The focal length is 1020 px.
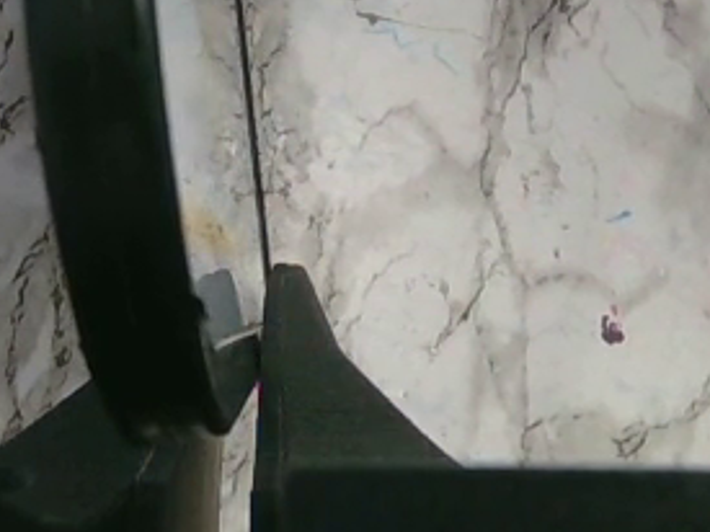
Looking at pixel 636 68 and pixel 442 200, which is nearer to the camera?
pixel 442 200

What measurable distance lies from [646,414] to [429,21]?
0.137 metres

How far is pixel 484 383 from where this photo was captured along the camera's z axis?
11.65 inches

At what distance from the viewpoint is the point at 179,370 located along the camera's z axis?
0.072 m

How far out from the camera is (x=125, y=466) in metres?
0.079

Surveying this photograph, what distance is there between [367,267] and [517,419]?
6.4 cm

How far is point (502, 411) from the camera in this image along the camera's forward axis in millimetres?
298

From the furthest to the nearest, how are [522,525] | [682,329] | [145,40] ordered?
[682,329], [145,40], [522,525]

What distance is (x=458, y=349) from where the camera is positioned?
0.293 metres

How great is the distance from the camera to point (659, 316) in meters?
0.328

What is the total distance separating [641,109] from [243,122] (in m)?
0.140

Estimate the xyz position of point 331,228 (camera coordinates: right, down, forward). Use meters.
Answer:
(-0.007, -0.011, 0.278)

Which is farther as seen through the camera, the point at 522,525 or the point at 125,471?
the point at 125,471

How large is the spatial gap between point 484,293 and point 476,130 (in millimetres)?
48

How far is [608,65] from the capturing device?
12.97 inches

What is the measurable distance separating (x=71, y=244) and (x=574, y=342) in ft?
0.857

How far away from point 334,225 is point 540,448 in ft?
0.294

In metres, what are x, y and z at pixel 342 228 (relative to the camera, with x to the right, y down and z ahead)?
(-0.004, -0.011, 0.280)

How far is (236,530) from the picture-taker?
0.137 feet

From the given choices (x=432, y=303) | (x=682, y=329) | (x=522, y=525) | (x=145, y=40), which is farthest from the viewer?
(x=682, y=329)

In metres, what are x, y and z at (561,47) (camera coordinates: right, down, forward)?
(0.066, -0.070, 0.322)

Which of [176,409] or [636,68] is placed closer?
[176,409]

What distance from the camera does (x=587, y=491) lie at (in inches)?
1.36
